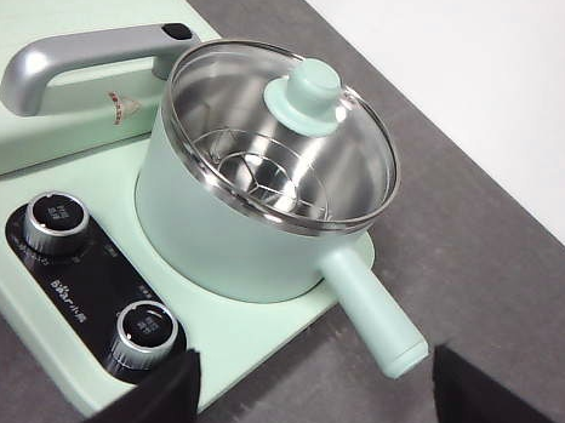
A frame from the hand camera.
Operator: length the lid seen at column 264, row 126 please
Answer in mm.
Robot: approximately 153 mm
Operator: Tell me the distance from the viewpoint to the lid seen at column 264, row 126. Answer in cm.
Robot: approximately 38.8 cm
